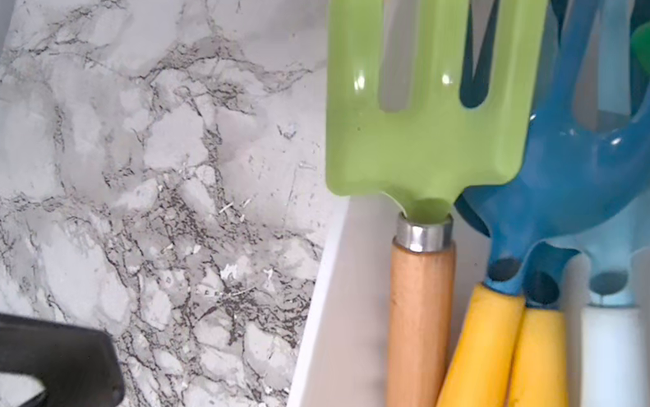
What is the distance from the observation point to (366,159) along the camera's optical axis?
0.16 m

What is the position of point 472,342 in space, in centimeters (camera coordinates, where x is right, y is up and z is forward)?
(4.8, -4.2, 17.6)

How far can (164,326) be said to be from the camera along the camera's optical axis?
0.33 meters

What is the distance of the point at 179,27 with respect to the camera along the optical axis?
36.5cm

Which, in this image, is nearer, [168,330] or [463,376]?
[463,376]

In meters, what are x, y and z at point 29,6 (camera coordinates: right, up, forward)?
(-0.255, 0.158, 0.487)

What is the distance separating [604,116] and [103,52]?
35.2 cm

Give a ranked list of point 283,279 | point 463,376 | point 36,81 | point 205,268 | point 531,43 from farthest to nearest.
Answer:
point 36,81 > point 205,268 > point 283,279 > point 463,376 > point 531,43

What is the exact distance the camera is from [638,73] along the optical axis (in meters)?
0.17

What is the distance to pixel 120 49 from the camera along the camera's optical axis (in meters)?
0.40

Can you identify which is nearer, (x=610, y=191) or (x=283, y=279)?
(x=610, y=191)

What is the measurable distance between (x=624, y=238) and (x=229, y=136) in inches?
8.58

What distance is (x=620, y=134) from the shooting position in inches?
6.55

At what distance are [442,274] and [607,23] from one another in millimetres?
92

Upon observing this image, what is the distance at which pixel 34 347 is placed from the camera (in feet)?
0.33

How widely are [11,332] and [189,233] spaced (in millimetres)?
227

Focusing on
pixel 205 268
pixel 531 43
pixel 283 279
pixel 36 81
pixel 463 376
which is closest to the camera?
pixel 531 43

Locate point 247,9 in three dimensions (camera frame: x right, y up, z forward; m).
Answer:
(-0.045, 0.106, 0.332)

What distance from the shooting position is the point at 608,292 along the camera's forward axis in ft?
0.55

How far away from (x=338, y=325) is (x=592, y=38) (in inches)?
4.90

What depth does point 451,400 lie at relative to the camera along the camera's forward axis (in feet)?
0.57

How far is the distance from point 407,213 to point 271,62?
0.560 ft

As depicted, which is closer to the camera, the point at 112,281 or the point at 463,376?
the point at 463,376
